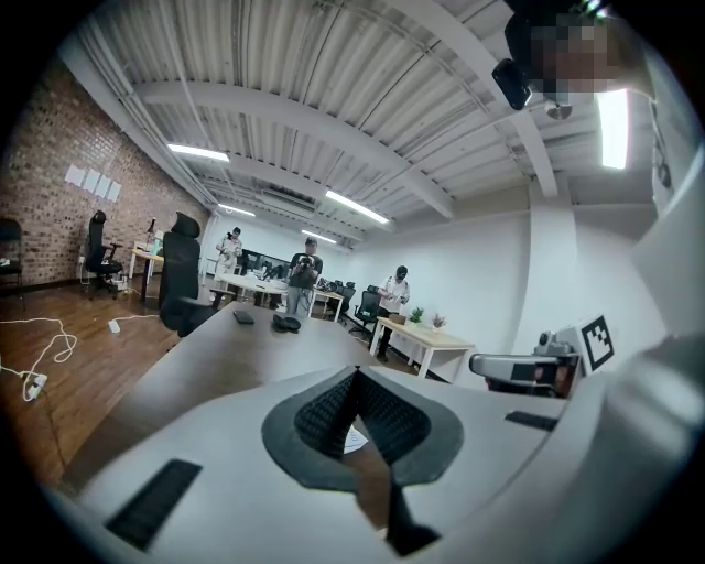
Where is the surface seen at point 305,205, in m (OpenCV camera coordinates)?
(-1.244, -1.987, 3.917)

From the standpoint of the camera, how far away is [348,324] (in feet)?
14.526

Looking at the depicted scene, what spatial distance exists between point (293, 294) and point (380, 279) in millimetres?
2405

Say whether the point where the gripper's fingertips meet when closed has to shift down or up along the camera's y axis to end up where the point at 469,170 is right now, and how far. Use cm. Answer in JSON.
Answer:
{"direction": "up", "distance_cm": 161.8}

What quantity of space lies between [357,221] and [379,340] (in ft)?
11.186

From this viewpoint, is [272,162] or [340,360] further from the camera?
[272,162]

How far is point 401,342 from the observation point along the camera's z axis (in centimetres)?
312.5

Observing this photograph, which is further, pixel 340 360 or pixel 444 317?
pixel 444 317

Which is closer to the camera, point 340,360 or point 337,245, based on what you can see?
point 340,360

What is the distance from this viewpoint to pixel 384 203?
3.366m

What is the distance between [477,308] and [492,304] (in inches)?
8.83

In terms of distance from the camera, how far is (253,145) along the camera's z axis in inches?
86.18

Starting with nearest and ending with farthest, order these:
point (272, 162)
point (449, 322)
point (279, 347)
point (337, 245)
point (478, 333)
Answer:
1. point (279, 347)
2. point (478, 333)
3. point (449, 322)
4. point (272, 162)
5. point (337, 245)

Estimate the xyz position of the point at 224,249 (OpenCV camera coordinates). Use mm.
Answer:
(-2779, -723, 2983)

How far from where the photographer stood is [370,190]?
2968mm

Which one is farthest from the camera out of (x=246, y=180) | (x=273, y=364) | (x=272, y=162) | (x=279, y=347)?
(x=246, y=180)

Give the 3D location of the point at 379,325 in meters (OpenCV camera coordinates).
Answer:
(0.351, 0.598, 2.296)

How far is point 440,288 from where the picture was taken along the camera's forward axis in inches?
102.75

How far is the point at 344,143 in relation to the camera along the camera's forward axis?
1.656m

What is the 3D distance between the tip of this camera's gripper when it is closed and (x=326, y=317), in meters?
4.630

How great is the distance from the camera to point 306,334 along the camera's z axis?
874 millimetres

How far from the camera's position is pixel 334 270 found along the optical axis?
5.829 m

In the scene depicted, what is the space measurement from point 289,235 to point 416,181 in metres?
4.486

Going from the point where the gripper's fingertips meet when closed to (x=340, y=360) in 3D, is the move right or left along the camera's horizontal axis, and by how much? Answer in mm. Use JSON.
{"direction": "left", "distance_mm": 68}

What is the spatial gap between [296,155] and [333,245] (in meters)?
3.428

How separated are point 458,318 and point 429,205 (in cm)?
220.2

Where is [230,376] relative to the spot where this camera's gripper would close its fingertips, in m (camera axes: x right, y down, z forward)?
(-0.339, 0.196, 0.241)
